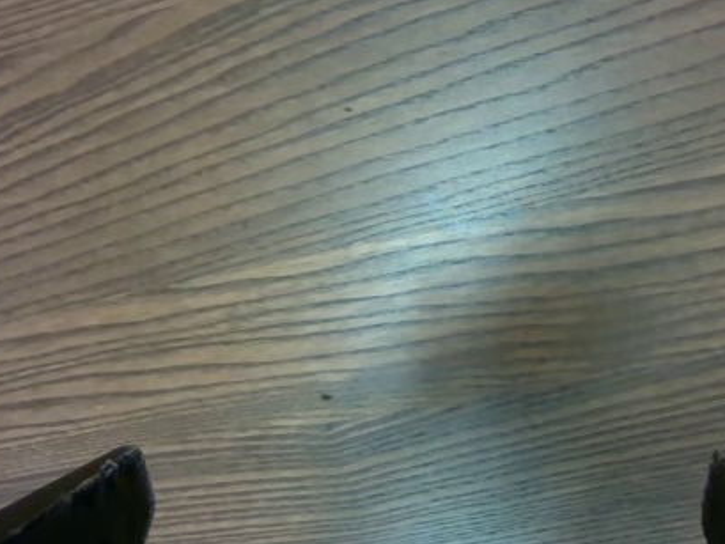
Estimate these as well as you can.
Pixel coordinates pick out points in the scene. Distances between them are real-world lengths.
direct distance the spot at pixel (380,43)–the spot at pixel (529,417): 16.5 cm
direct distance the spot at pixel (507,316)–the spot at pixel (626,61): 11.0 cm
direct distance the spot at pixel (165,73)–the spot at pixel (32,82): 6.6 cm
estimated depth of the spot at pixel (32,82): 27.6 cm
